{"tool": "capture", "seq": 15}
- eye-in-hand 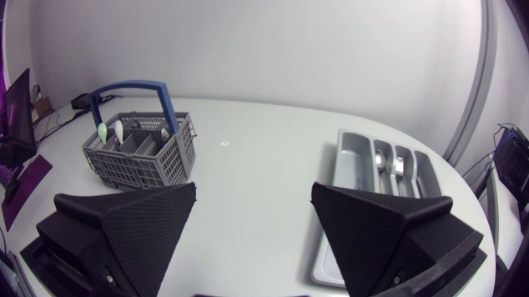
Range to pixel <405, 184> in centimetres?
36.0
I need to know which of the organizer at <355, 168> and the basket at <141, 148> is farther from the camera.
organizer
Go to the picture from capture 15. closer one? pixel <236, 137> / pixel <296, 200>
pixel <296, 200>
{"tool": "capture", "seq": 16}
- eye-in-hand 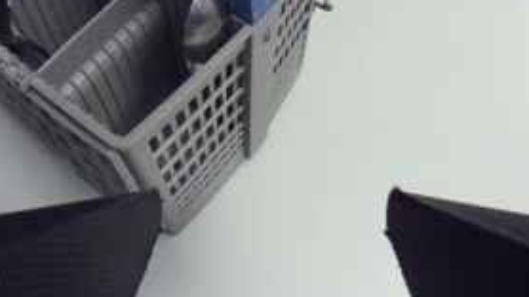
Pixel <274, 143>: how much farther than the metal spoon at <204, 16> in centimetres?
12.3
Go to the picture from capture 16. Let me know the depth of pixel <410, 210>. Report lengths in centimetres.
9.6
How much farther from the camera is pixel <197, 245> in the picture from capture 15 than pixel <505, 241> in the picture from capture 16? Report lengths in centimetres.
20.1
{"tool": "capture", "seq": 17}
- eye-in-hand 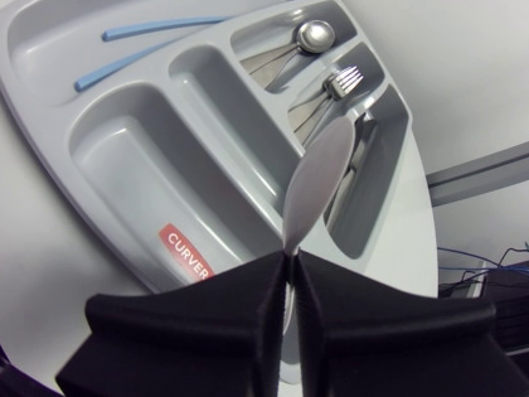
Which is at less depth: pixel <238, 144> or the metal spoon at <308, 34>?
pixel <238, 144>
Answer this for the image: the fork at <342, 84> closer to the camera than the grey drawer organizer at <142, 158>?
Nope.
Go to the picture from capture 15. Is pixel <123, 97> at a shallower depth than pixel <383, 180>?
Nope.
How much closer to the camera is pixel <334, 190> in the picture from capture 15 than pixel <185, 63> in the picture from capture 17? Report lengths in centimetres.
7.9
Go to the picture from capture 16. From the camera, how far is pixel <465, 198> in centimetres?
25.1
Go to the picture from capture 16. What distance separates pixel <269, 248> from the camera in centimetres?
23.7
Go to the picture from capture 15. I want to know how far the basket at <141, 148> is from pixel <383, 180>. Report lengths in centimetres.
51.8
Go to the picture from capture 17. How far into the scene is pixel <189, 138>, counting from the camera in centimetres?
14.6
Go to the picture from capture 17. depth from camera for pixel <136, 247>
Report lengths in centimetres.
12.0
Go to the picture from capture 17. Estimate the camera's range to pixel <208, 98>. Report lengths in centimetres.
18.1
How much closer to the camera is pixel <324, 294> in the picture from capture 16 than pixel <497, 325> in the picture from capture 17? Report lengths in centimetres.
35.7
